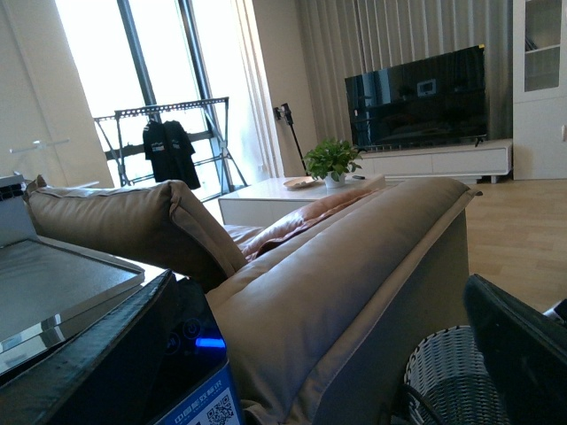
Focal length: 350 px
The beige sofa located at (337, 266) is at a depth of 0.644 meters.
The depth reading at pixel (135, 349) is 0.077 meters.
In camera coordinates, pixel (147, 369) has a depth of 0.083 meters.
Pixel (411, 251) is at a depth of 0.806 meters.
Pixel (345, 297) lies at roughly 0.599 meters from the camera.
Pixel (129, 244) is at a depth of 0.715 meters.
